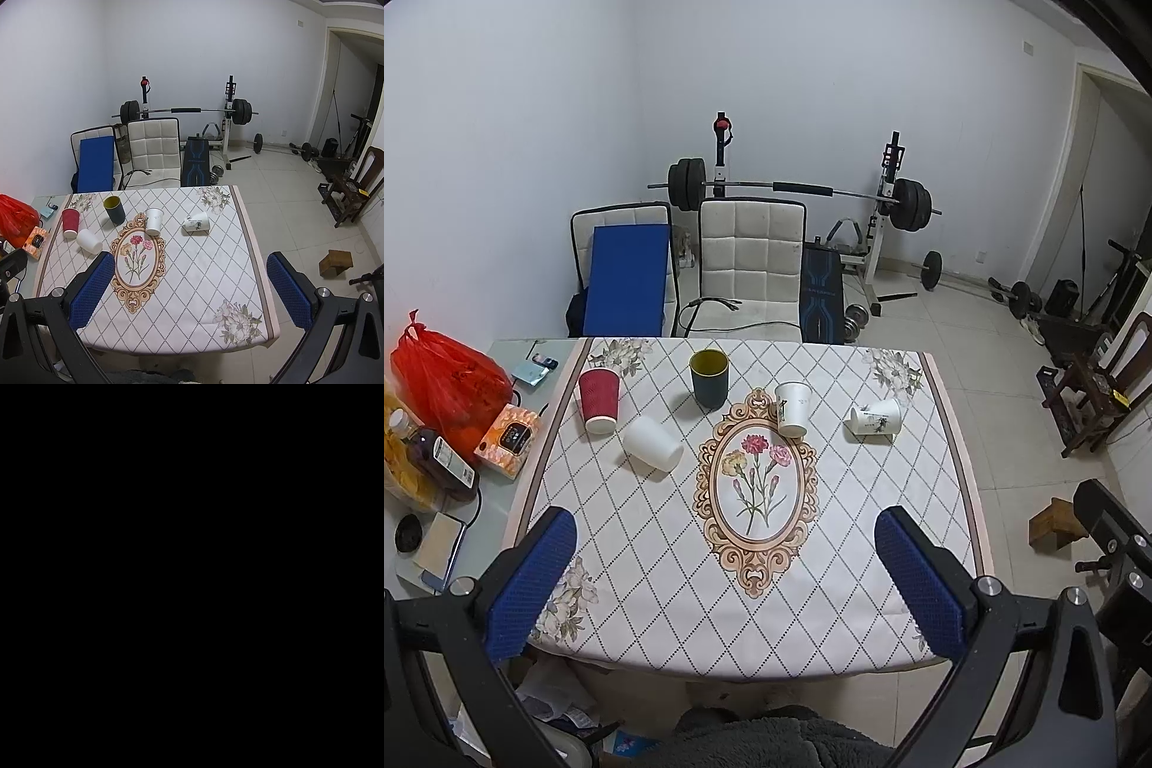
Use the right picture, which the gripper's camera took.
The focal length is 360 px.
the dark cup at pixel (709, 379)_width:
7.0 centimetres
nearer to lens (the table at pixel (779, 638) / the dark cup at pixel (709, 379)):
The table
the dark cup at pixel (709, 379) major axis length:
12.0 centimetres
